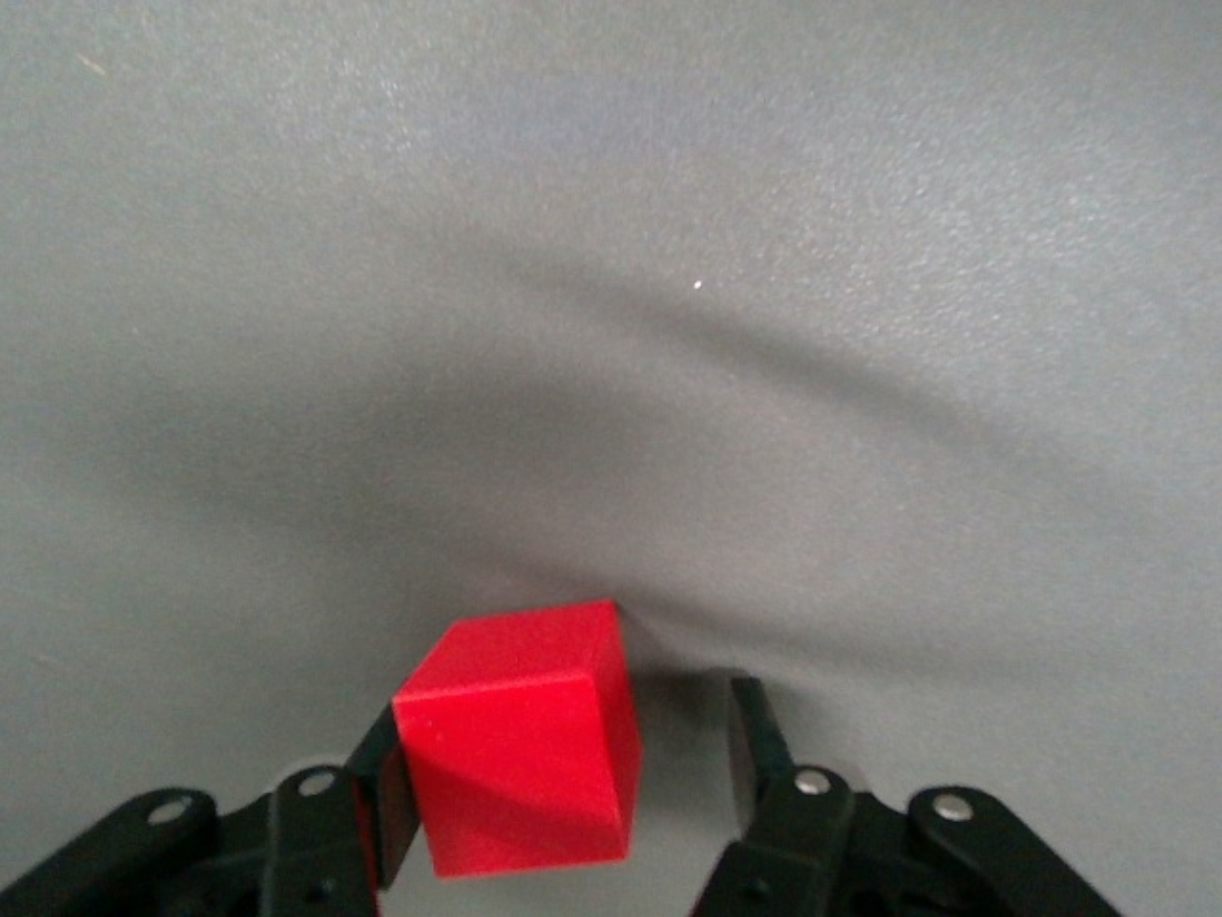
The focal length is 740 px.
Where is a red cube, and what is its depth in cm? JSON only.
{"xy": [516, 717], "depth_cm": 12.0}
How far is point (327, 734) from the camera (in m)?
0.167
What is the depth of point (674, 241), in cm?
14.7
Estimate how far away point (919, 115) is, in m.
0.141
